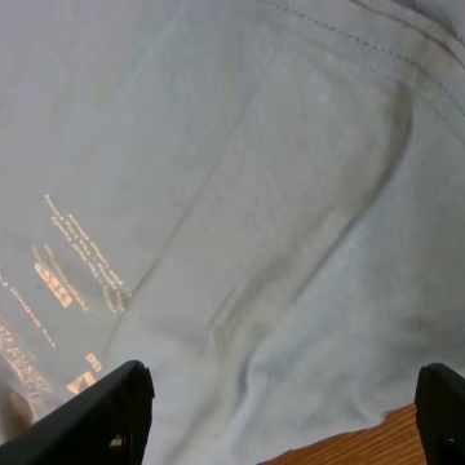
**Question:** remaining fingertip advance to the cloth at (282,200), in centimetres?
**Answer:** 11.3 centimetres

